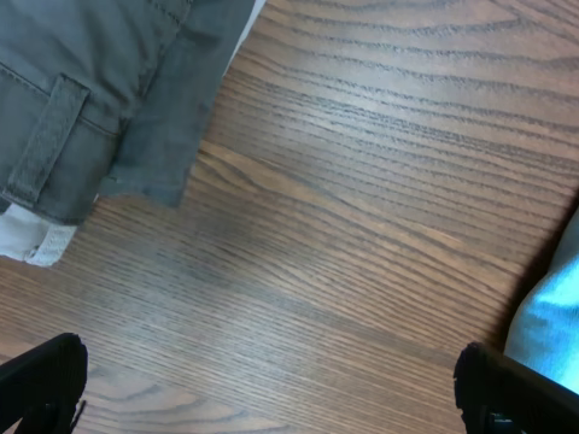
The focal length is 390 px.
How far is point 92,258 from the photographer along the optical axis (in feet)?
0.738

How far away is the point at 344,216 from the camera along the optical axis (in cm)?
22.9

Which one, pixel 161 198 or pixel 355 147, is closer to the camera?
pixel 161 198

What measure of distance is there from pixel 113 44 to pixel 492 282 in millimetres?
243

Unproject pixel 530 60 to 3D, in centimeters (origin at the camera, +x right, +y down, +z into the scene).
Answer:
(12.8, -8.3, 21.3)

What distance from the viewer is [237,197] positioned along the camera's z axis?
0.221 meters

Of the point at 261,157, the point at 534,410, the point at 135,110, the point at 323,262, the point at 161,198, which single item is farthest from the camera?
the point at 323,262

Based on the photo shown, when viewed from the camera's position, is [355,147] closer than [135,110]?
No

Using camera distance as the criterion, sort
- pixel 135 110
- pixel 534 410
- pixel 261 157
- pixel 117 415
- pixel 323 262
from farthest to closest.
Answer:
pixel 117 415 → pixel 323 262 → pixel 261 157 → pixel 135 110 → pixel 534 410

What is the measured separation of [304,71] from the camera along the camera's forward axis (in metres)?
0.205

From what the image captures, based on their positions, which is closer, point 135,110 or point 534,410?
point 534,410

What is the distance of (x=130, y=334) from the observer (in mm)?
241

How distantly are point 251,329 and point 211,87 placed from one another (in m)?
0.153

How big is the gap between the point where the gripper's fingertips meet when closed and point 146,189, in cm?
10.1

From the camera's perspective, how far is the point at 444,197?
23.1cm

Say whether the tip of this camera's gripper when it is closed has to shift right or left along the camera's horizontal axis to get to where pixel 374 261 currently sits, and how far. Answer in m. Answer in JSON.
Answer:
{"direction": "right", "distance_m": 0.056}

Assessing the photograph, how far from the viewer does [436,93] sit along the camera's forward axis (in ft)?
0.701

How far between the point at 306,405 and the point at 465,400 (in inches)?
7.69

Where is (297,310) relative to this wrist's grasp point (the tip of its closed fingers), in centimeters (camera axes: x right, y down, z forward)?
(0.9, 2.4, 15.0)

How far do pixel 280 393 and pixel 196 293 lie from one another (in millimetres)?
92

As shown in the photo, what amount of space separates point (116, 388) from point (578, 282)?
0.945ft

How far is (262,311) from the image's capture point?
24.3 cm

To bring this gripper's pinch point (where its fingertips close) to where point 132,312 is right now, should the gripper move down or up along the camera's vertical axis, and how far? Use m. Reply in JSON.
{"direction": "down", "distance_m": 0.025}

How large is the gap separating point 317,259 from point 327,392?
0.319ft

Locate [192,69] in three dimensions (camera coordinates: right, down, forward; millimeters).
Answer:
(-37, -56, 148)

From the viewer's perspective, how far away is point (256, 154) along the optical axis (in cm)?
21.5

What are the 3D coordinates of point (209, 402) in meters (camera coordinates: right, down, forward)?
(-0.054, 0.124, 0.260)
